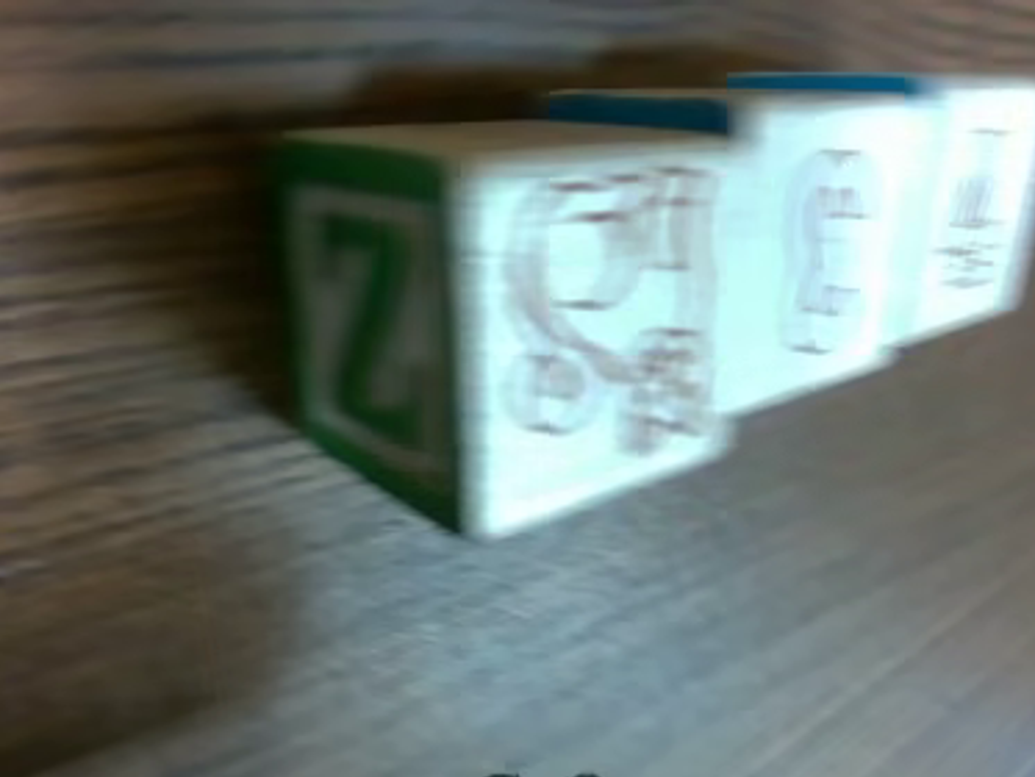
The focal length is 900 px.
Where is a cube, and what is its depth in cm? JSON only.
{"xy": [498, 240], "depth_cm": 6.2}
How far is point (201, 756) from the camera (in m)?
0.096
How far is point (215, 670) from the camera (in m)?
0.094
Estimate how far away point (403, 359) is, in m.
0.071
